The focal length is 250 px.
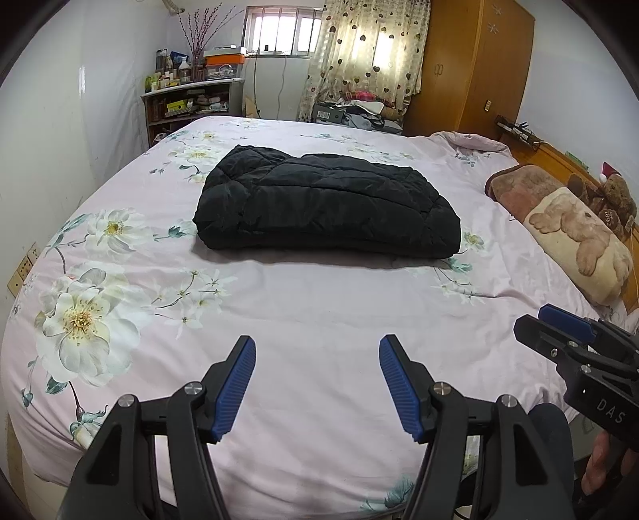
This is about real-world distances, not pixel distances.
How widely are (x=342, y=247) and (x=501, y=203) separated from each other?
81.3cm

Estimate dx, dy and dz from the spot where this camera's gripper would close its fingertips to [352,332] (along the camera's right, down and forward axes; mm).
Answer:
(49, 40, 179)

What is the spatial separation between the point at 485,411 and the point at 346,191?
1.180 ft

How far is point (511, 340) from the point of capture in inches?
12.60

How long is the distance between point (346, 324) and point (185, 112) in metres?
1.831

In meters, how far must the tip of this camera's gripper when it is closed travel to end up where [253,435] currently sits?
0.159

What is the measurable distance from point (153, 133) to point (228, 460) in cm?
202.2

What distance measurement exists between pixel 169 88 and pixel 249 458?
6.382ft

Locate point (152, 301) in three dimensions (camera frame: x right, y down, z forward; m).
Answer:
(-0.223, 0.038, 0.284)

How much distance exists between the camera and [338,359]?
280 millimetres

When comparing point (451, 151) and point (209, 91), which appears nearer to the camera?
point (451, 151)

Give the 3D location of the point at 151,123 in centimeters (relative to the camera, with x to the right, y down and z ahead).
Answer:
(-118.7, -109.5, 124.6)

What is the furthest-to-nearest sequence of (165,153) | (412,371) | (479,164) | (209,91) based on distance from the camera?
(209,91)
(479,164)
(165,153)
(412,371)

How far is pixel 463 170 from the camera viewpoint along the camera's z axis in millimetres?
952

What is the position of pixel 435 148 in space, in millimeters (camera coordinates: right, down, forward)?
(675, -703, 1124)

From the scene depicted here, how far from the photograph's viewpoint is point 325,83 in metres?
1.489

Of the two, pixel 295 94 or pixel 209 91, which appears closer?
pixel 209 91

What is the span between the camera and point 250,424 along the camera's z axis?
0.694 ft

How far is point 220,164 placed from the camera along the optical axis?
0.417m

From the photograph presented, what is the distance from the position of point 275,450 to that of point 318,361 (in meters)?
0.115

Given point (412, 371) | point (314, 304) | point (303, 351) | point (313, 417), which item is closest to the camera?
point (412, 371)

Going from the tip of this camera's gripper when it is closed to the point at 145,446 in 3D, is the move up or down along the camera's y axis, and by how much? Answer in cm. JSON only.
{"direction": "down", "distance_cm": 1.9}

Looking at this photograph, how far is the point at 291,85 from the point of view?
1.555 metres

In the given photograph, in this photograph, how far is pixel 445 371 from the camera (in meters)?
0.280

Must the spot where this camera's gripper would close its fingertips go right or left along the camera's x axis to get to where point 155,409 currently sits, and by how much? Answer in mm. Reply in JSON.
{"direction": "left", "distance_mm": 53}

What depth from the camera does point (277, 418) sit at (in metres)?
0.221
